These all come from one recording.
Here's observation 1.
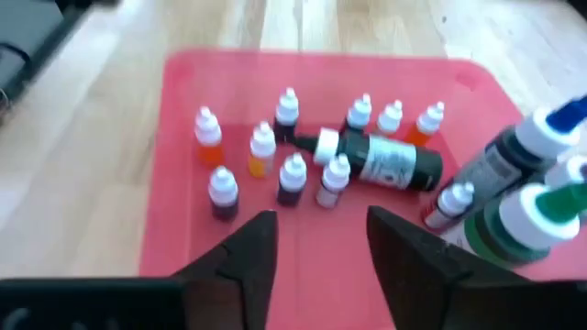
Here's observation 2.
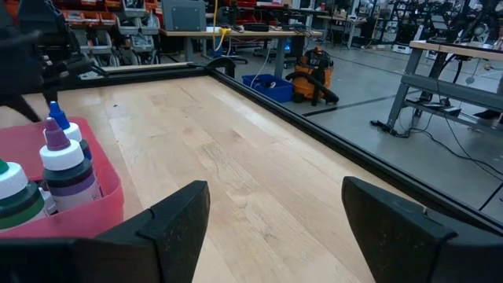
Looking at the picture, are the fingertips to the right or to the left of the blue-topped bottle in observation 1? Left
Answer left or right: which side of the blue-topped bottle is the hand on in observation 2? Right
